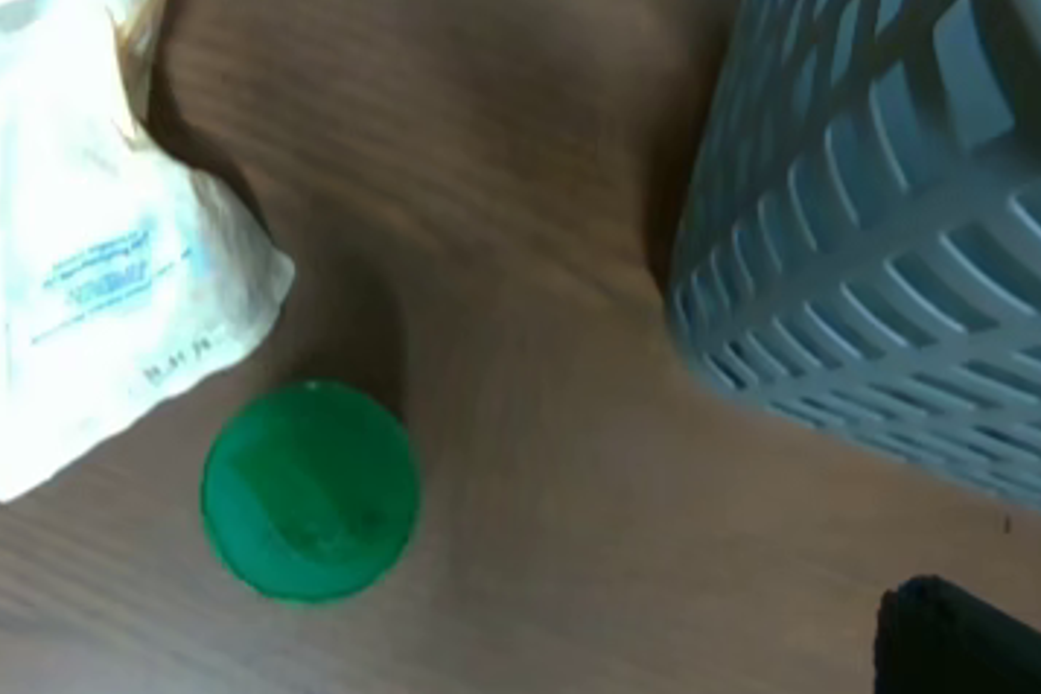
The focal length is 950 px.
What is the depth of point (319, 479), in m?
0.281
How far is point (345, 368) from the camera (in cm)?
37.4
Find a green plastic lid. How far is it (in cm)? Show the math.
Location: (307, 482)
Opposite edges: (310, 383), (310, 602)
Span in pixels = 602 − 383 = 219 px
Physical span ≈ 6.3 cm
Depth = focal length × physical span ÷ span in pixels = 950 × 6.3 ÷ 219 = 27.3 cm
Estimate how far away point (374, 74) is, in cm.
41.1
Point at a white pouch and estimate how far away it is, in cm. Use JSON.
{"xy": [106, 275], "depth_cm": 33.4}
